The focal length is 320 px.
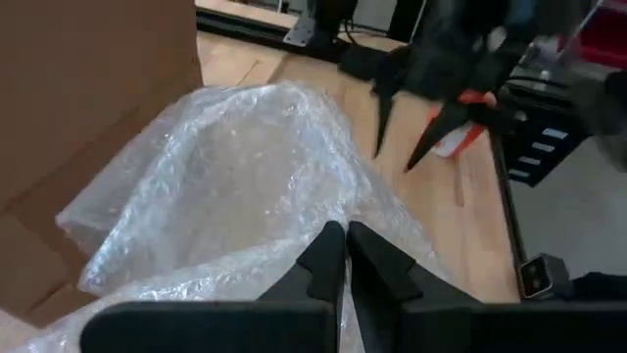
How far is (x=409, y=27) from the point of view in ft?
3.21

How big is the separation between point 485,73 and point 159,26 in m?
0.28

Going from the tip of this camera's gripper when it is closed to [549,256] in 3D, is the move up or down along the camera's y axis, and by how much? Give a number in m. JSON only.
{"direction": "down", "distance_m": 0.071}

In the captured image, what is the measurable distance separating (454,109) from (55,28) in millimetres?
321

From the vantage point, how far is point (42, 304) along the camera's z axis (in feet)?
0.86

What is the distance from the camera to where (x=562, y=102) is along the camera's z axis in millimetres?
671

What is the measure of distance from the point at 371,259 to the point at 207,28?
2.498 ft

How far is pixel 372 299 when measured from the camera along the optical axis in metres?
0.07

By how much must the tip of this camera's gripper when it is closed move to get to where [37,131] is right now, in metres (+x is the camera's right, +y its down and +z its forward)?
(-0.186, -0.049, 0.088)

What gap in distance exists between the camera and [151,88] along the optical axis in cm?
28.1

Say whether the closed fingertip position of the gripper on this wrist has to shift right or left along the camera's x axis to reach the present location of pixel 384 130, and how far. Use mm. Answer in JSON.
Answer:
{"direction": "right", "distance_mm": 65}

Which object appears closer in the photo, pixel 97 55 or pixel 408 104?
pixel 97 55

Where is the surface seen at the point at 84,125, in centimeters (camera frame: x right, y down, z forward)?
(-16.8, -4.0, 22.8)

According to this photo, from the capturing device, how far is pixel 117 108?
25.1cm

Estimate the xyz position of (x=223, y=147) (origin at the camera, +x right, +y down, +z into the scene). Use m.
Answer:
(-0.067, -0.024, 0.230)

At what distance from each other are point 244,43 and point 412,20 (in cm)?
55.9

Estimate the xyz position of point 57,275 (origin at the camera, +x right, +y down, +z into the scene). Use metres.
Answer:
(-0.212, 0.078, 0.257)

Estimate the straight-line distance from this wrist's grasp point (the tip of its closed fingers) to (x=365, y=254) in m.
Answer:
0.03

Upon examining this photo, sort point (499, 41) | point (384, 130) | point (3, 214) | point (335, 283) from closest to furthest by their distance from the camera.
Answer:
point (335, 283)
point (3, 214)
point (499, 41)
point (384, 130)

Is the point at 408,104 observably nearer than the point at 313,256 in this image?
No

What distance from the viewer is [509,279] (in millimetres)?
400

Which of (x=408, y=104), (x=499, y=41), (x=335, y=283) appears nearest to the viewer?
(x=335, y=283)

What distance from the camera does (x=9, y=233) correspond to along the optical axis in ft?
0.68

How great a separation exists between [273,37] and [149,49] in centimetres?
47.4

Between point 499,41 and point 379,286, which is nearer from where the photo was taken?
point 379,286

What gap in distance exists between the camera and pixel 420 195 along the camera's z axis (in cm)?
47.2
